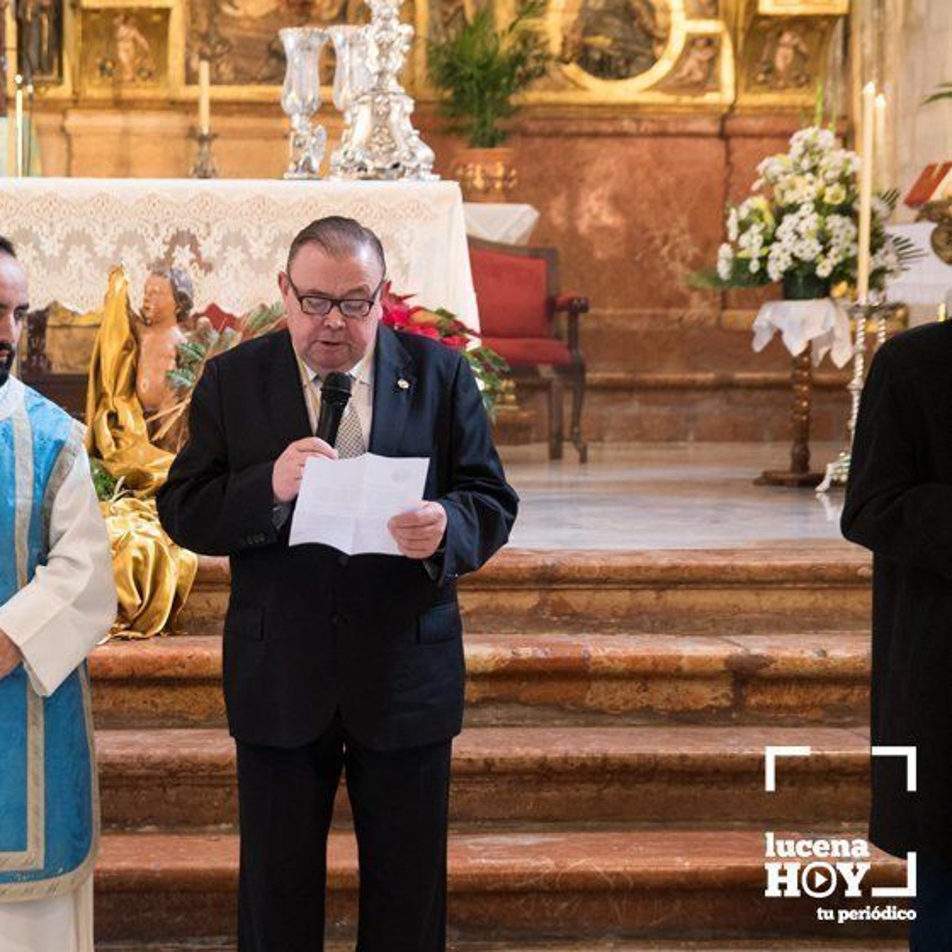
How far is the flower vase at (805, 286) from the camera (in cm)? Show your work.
Opposite edges: (780, 286), (829, 285)
Actual size ≈ 21.3 cm
Size in pixels = sqrt((829 - 780)^2 + (286 - 285)^2) = 49 px
Focal length ≈ 1910 px
Distance from the camera = focal length * actual size / size in pixels = 1910 * 21.3 / 49 = 830.3 cm
